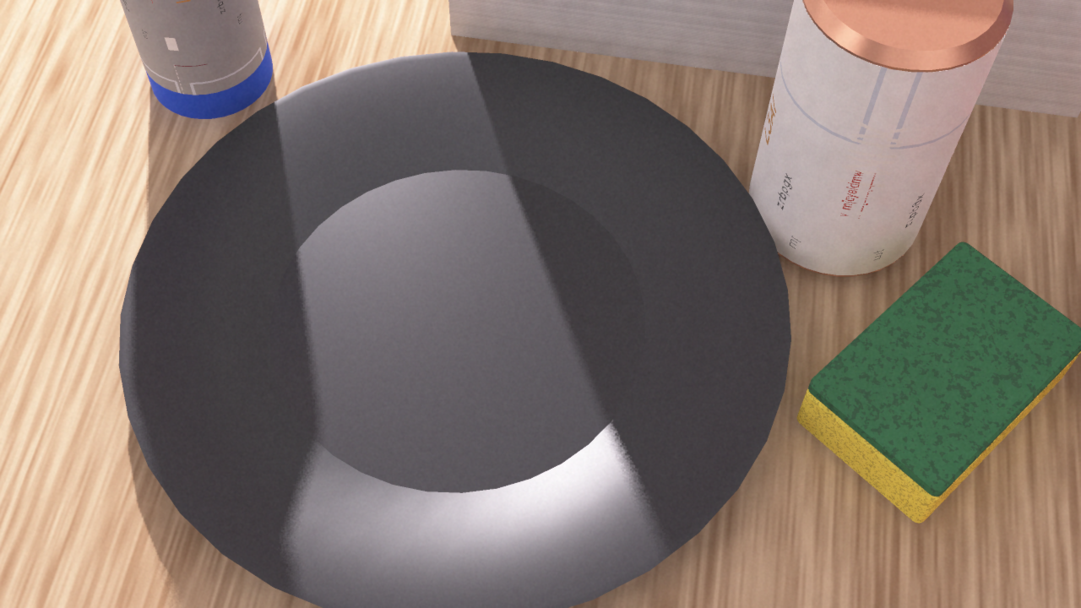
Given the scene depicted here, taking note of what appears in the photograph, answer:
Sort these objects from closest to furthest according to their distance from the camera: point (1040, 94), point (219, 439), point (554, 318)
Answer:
point (219, 439)
point (554, 318)
point (1040, 94)

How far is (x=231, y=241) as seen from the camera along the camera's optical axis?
0.491m

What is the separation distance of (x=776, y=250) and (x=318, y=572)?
0.654ft

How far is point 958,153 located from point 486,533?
0.816 feet

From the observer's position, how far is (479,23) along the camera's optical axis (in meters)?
0.552

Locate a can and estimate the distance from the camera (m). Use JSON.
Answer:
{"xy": [868, 123], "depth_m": 0.420}

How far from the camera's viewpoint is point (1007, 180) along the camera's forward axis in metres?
0.523

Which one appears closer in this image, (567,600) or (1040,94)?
(567,600)

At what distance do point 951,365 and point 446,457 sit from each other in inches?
6.83

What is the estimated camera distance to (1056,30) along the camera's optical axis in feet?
1.649

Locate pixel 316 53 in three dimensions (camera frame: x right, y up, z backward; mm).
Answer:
(-94, 105, -554)

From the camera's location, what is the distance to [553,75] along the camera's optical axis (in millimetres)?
529

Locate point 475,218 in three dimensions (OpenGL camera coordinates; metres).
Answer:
(-0.025, 0.033, -0.506)

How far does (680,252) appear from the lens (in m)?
0.491

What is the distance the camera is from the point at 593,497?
44.0 centimetres

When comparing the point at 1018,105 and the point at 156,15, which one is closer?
the point at 156,15

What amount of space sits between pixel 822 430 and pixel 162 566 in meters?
0.226

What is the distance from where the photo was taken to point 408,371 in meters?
0.471
